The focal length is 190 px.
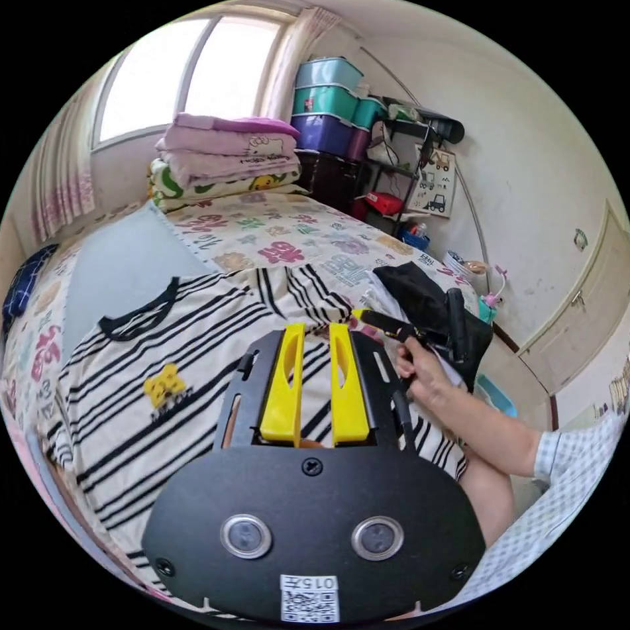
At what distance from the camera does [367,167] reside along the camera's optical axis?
154.8 cm

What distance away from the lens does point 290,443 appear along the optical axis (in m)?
0.059

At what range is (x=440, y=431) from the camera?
25.6cm

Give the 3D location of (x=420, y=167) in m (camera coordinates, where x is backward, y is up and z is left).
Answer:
(-1.088, 1.204, -0.853)

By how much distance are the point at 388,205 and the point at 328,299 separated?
1461 mm

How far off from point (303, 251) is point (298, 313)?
0.939 ft

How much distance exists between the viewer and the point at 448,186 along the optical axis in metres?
1.258

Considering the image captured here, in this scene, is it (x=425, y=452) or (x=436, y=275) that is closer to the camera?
(x=425, y=452)

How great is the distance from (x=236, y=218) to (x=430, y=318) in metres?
0.801

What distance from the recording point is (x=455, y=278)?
73.5 centimetres

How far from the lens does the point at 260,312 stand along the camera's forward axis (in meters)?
0.356

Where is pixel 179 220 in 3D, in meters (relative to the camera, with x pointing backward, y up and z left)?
(-0.637, 0.419, 0.596)

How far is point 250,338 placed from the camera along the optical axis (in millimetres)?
310

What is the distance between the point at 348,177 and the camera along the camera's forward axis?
1.449 m

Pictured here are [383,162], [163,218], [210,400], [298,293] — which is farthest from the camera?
[383,162]

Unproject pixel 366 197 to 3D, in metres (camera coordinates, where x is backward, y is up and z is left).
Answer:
(-1.492, 1.088, -0.473)

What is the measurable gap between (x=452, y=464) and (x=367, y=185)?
231.9cm

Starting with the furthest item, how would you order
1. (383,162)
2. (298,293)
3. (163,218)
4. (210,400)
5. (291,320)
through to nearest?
(383,162), (163,218), (298,293), (291,320), (210,400)

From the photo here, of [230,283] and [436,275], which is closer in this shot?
[230,283]

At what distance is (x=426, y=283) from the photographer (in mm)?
501

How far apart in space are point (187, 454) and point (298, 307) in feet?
1.110

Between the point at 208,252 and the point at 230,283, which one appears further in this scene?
the point at 208,252

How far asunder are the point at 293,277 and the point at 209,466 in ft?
1.530
